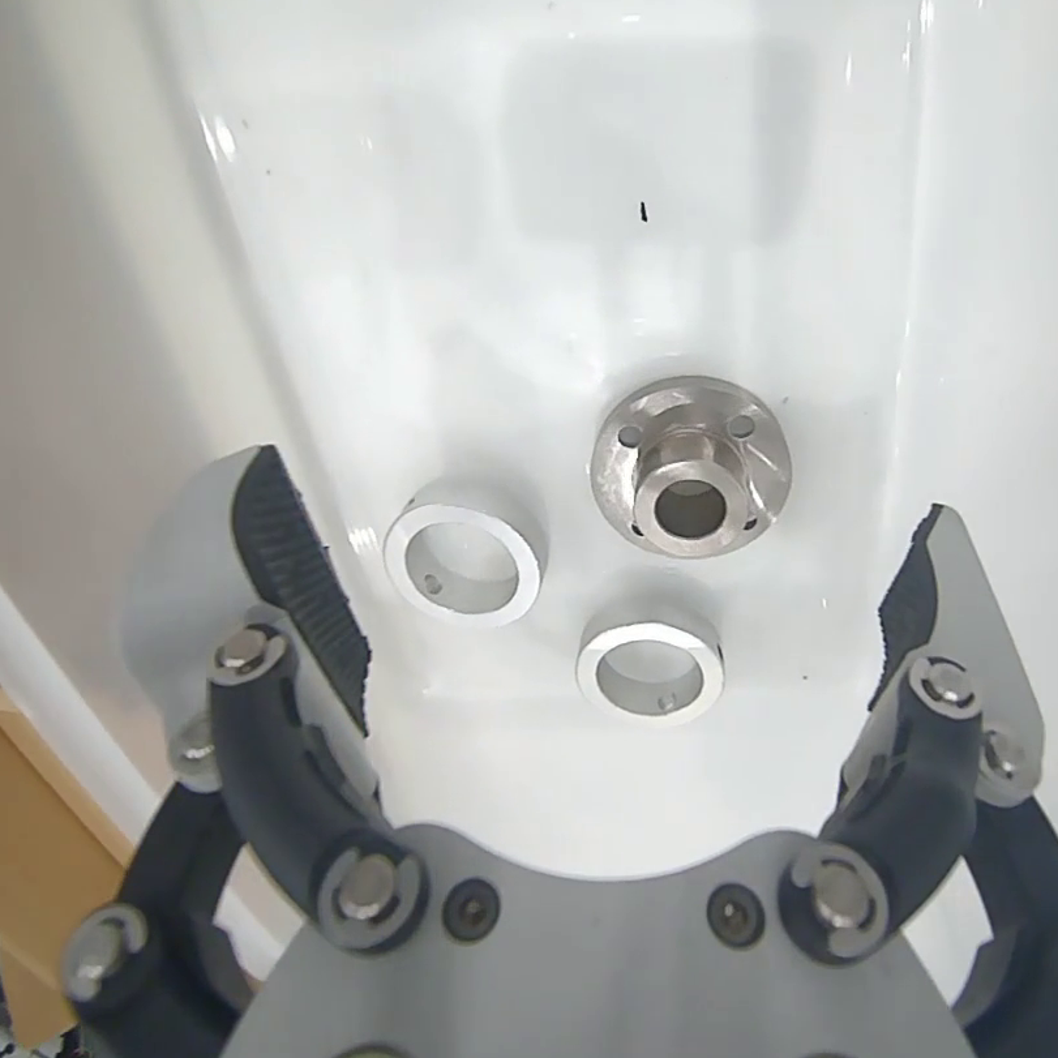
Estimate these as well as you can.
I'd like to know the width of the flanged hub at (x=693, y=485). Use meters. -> 0.055 m wide.
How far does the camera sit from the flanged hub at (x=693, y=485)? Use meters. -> Depth: 0.166 m.
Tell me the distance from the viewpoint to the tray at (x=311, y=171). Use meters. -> It's roughly 0.153 m from the lens.
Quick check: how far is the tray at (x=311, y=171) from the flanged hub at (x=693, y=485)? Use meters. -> 0.126 m
